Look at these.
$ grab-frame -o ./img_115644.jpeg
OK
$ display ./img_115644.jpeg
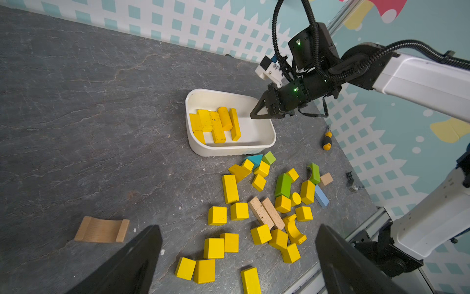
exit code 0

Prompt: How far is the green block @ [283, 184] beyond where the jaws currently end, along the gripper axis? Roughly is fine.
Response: 285 millimeters

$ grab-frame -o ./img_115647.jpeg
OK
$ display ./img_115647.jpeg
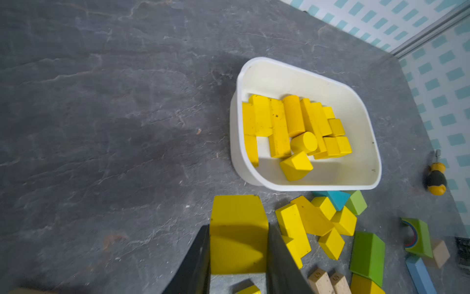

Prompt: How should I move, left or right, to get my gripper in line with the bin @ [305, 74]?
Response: Right

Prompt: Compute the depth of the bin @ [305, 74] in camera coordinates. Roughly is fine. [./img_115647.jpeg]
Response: 245 millimeters

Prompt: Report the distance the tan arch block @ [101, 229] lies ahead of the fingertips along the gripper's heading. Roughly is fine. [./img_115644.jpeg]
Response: 107 millimeters

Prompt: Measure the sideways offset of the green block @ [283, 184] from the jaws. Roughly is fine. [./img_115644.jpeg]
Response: 125 millimeters right

